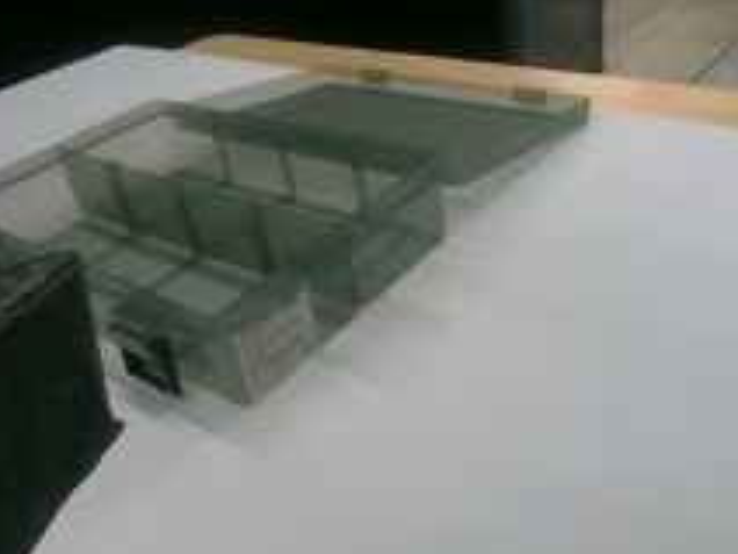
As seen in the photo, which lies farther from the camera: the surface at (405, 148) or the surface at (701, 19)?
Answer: The surface at (701, 19)
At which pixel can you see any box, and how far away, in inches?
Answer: (189, 231), 13.8 inches
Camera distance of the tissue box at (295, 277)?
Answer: I can't spot any tissue box.
